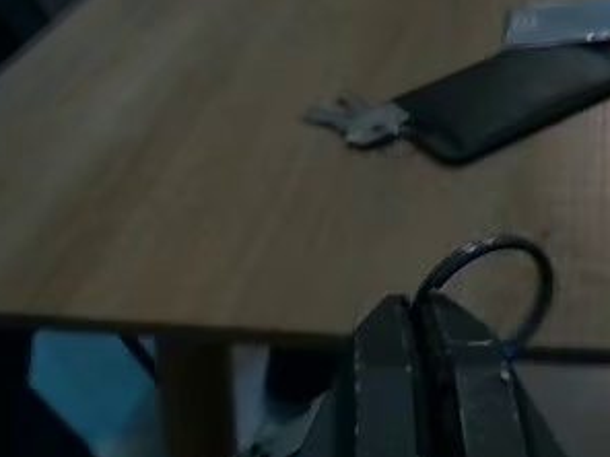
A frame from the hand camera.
camera range to the spot at pixel x=557, y=196 ... 28.4 centimetres
depth reading for the spot at pixel x=409, y=344 ... 9.4 centimetres
Distance (the wooden table at pixel x=211, y=194, the spot at pixel x=557, y=196) ... 13.6 centimetres
depth margin the spot at pixel x=73, y=313 over the spot at pixel x=497, y=408 ... 21.4 centimetres
